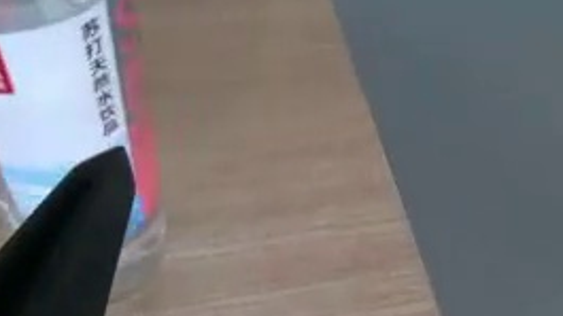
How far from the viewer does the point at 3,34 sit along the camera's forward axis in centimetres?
16.0

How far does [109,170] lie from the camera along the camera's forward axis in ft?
0.369

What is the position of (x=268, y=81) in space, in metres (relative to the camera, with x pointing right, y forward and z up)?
(-0.005, 0.335, 0.036)

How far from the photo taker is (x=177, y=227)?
0.927 feet

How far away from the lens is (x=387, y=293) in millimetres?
276

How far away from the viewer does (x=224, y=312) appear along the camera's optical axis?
0.262 meters

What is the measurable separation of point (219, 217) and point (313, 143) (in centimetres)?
5.8

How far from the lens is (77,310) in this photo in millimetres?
97

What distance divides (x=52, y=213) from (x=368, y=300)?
192 millimetres

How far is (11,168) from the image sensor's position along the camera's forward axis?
19.8cm

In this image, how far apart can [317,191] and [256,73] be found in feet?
0.238

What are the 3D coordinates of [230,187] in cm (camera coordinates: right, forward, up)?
(-2.1, 29.7, -1.3)

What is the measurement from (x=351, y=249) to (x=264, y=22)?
0.135 metres

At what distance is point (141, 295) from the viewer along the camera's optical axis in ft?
0.861

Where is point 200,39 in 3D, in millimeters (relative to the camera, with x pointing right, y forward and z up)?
(-39, 347, 58)

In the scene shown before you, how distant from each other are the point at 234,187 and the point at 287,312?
0.061 m

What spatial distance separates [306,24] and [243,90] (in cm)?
5.7

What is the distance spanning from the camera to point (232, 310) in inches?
10.34
